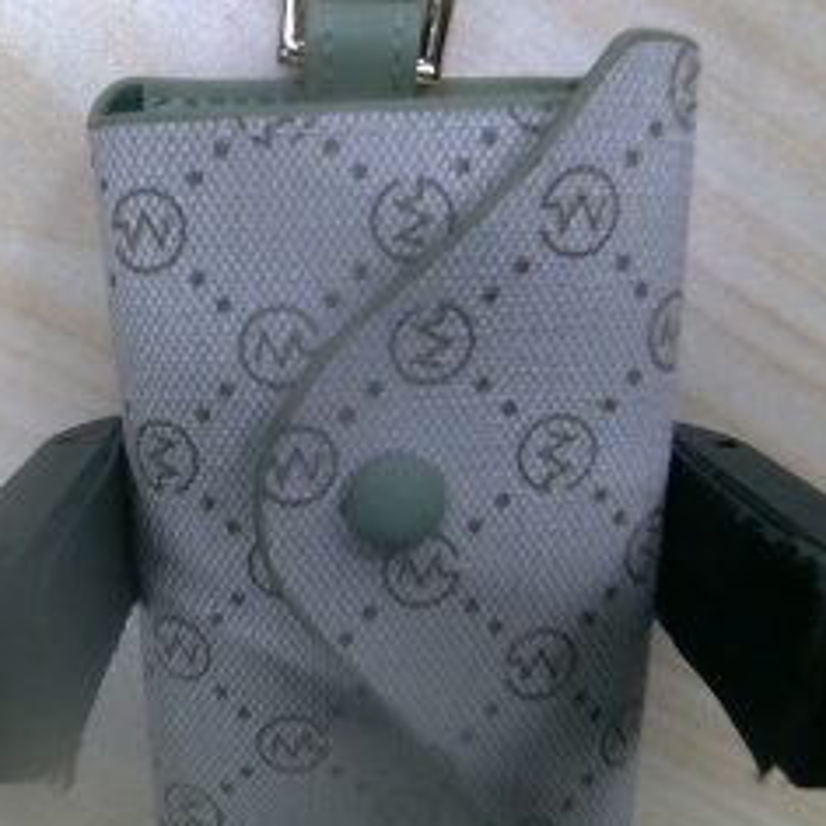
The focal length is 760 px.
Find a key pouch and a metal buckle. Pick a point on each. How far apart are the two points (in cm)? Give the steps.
Key pouch: at (400, 474), depth ≈ 7.6 cm
Metal buckle: at (435, 40), depth ≈ 7.3 cm
Difference in the image plane ≈ 4.2 cm
Depth difference = 7.6 - 7.3 = 0.3 cm
Total distance = sqrt(difference in the image plane^2 + depth difference^2) = sqrt(4.2^2 + 0.3^2) = 4.2 cm
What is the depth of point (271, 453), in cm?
7.5
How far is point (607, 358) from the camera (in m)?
0.075
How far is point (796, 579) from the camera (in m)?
0.064
